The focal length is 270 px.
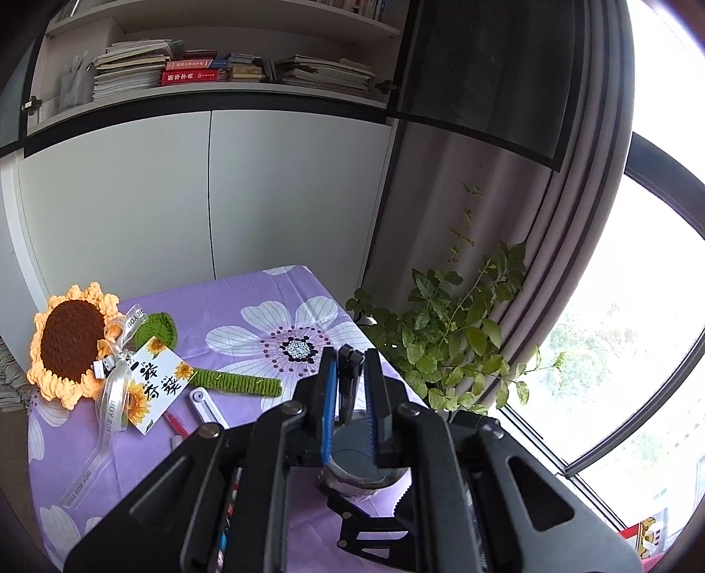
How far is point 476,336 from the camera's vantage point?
617 mm

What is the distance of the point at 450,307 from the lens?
0.595 m

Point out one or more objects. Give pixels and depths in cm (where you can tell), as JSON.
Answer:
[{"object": "white correction tape", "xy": [205, 403], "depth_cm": 26.1}, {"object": "metal utility knife", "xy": [348, 375], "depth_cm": 12.1}, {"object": "crocheted sunflower", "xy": [71, 344]}, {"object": "holder", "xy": [361, 463]}, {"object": "potted plant", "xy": [463, 335], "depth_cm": 67.5}]

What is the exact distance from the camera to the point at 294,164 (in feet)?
2.081

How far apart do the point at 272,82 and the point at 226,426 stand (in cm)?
80.7

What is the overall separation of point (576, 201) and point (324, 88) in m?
0.737

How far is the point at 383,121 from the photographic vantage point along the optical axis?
718mm

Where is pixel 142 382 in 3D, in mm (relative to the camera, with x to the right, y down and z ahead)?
(-253, 114, 237)

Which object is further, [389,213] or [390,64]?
[389,213]

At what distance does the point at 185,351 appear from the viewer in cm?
32.6

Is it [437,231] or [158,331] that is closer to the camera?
[158,331]

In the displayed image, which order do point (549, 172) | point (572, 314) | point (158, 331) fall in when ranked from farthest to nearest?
point (572, 314)
point (549, 172)
point (158, 331)

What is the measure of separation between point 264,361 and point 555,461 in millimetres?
1281

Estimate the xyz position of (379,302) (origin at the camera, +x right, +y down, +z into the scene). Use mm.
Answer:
(102, 57, 1081)

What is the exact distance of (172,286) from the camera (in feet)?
2.003

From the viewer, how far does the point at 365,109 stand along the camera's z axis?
66.2cm

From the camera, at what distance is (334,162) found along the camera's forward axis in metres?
0.696

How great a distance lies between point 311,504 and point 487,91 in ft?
2.715
